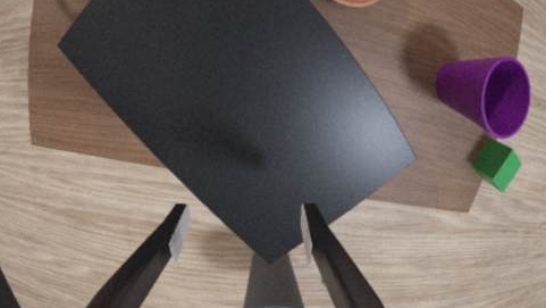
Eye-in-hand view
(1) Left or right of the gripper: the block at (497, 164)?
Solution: right
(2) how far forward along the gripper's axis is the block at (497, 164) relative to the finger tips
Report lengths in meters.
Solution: 0.116 m
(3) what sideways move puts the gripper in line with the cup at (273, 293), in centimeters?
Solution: right by 2.1 cm
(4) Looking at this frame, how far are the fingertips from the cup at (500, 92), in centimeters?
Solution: 28.4 cm
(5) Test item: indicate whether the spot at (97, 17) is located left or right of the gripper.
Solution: left
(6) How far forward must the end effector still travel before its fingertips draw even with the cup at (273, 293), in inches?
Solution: 2.2 in
